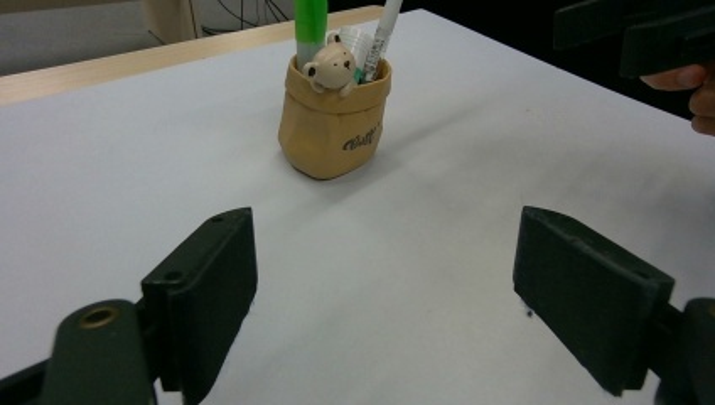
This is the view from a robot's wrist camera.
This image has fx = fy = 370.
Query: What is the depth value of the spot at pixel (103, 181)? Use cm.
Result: approximately 25.9cm
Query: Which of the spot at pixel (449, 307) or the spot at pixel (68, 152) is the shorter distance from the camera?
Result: the spot at pixel (449, 307)
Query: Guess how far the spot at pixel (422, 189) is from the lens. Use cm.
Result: approximately 29.7cm
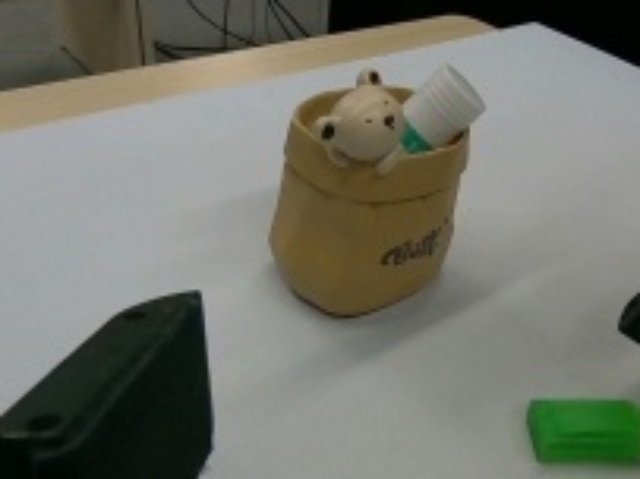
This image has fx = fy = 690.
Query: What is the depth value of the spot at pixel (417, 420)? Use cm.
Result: approximately 25.7cm
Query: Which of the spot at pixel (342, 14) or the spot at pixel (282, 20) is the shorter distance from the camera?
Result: the spot at pixel (342, 14)
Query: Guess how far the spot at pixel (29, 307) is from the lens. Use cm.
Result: approximately 30.0cm
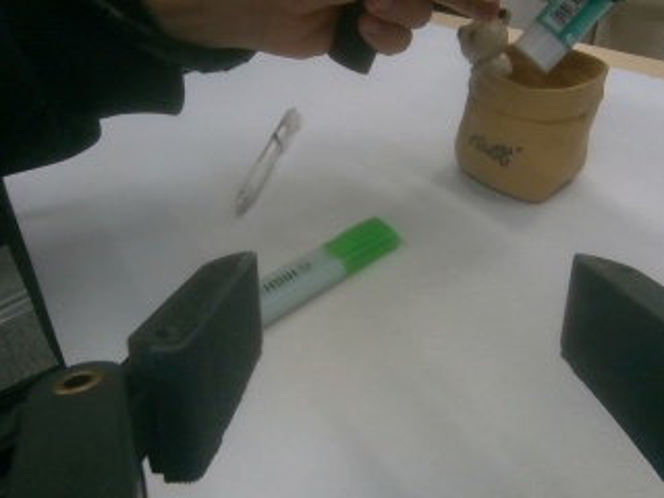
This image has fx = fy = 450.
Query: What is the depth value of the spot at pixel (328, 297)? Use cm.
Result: approximately 25.0cm
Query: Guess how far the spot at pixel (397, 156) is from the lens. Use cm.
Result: approximately 34.6cm
